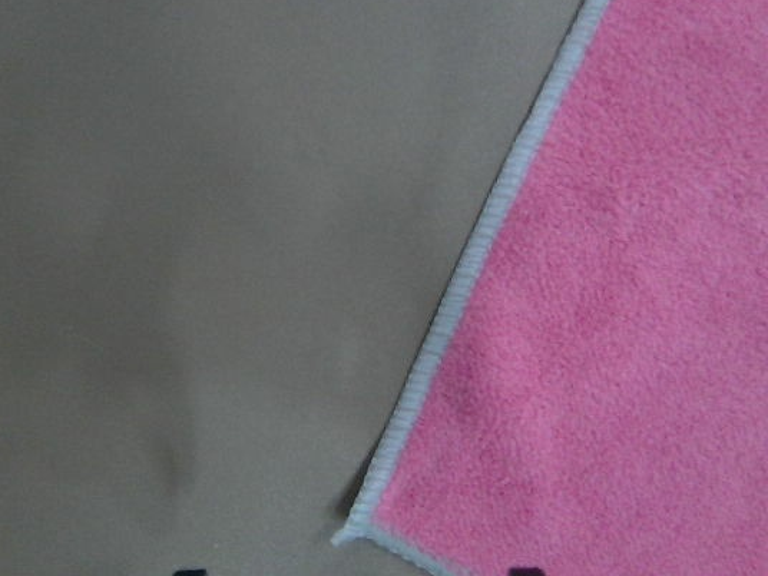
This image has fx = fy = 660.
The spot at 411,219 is 0 cm above the table.
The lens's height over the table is 18 cm.
